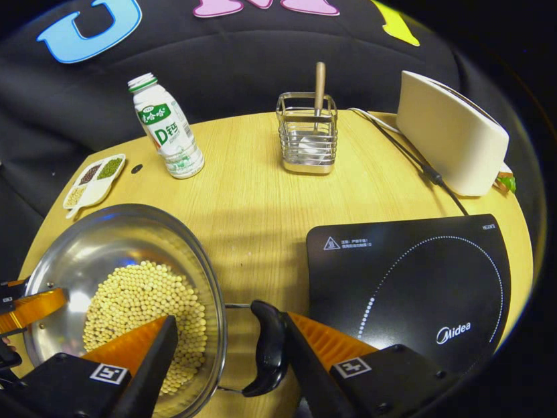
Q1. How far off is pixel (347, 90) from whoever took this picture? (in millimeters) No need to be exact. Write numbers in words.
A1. Five hundred thirty-eight millimetres.

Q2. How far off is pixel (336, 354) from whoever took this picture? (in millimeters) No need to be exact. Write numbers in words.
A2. Eighty-four millimetres.

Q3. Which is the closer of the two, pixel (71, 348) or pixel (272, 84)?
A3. Pixel (71, 348).

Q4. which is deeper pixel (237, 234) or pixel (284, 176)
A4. Pixel (284, 176).

